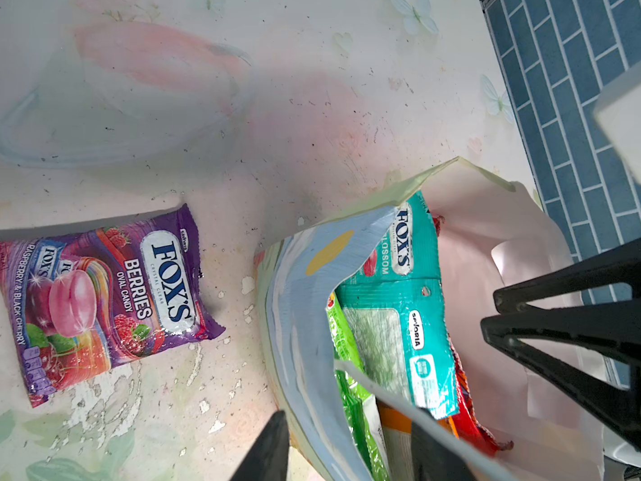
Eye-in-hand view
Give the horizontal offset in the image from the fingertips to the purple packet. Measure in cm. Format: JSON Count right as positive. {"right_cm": -22.1}
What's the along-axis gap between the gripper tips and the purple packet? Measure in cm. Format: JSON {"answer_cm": 15.9}
